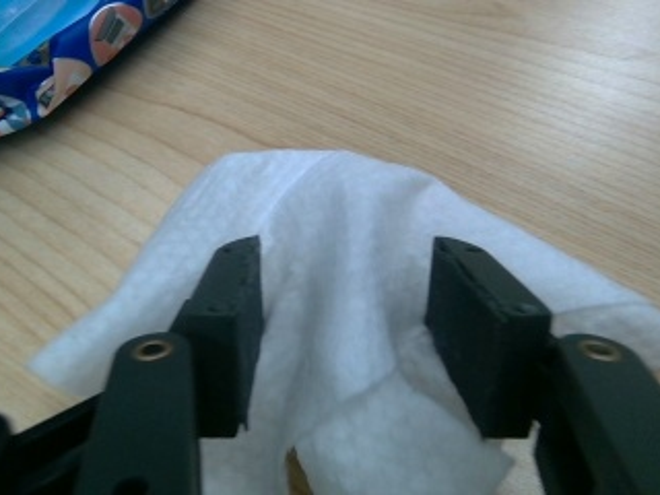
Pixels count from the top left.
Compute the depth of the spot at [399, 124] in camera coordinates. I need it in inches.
5.6 inches

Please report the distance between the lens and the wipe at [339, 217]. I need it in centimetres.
10.6 centimetres

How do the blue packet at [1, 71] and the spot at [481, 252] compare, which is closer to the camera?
The spot at [481, 252]

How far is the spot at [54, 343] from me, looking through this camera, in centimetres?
10.4 centimetres

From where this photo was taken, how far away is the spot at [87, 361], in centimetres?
9.1 centimetres

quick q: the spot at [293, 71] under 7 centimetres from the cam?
No

